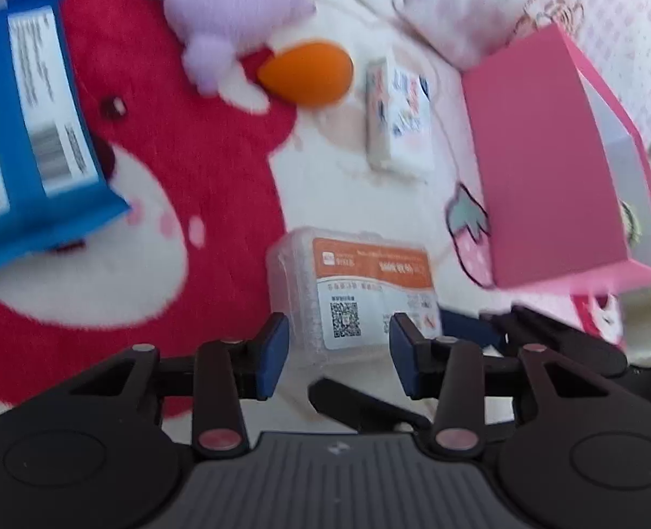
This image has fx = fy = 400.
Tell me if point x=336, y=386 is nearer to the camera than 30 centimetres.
yes
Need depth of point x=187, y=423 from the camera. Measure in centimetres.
14.4 centimetres
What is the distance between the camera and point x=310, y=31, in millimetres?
235 millimetres
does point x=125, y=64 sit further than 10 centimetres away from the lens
yes
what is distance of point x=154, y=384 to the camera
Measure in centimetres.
8.4 centimetres
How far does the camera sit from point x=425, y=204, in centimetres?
26.7 centimetres
